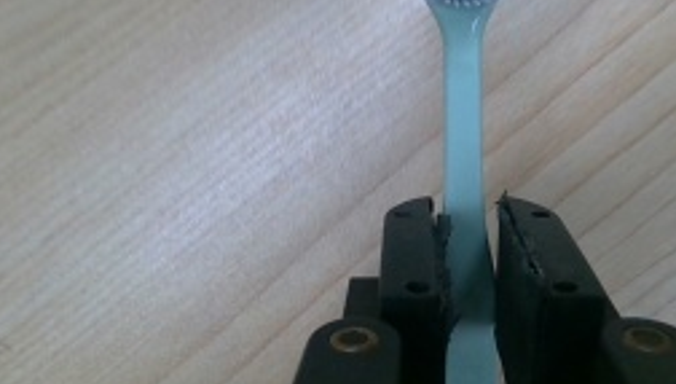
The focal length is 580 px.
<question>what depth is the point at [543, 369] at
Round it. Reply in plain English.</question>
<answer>Measured from the camera, the point at [543, 369] is 3 inches away.</answer>
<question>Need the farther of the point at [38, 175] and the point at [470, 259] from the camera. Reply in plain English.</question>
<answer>From the camera's viewpoint, the farther of the point at [38, 175] and the point at [470, 259] is the point at [38, 175].</answer>
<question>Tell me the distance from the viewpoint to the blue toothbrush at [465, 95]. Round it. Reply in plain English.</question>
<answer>From the viewpoint of this photo, the blue toothbrush at [465, 95] is 4 inches away.</answer>
